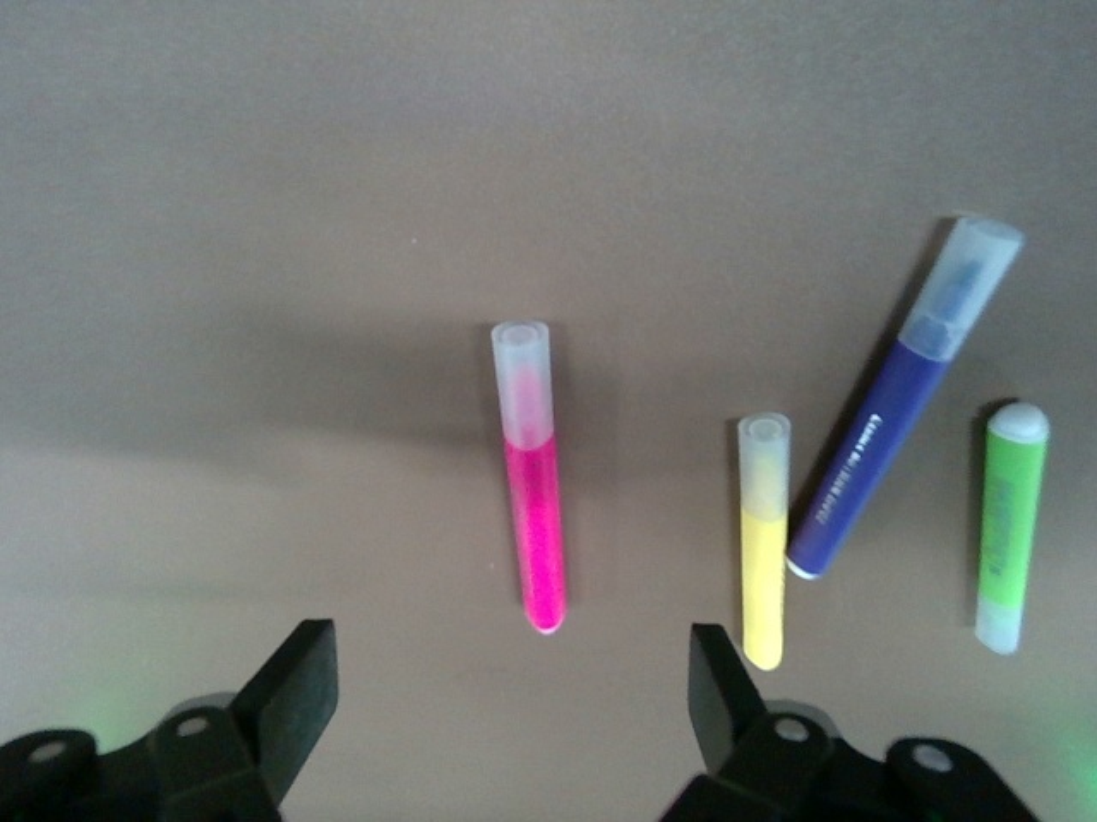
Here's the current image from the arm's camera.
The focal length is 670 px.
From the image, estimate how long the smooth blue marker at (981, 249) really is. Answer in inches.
5.0 in, roughly.
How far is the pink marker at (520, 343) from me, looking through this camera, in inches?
Around 7.1 in.
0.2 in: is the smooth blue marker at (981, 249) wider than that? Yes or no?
yes
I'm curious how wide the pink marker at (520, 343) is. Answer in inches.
Probably around 0.6 in.
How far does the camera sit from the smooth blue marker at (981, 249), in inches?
6.5 in.
